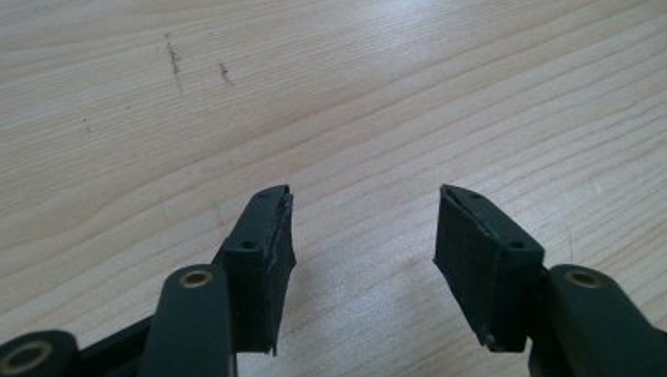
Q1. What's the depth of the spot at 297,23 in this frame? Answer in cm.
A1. The spot at 297,23 sits about 18.5 centimeters away.

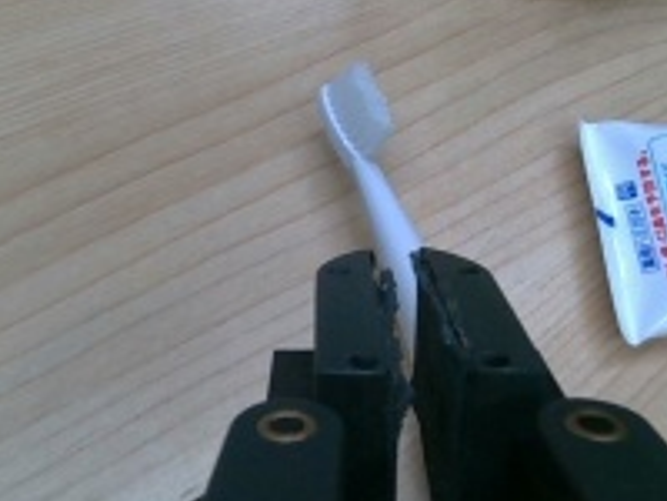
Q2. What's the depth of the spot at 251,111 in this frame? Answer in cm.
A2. The spot at 251,111 sits about 19.1 centimeters away.

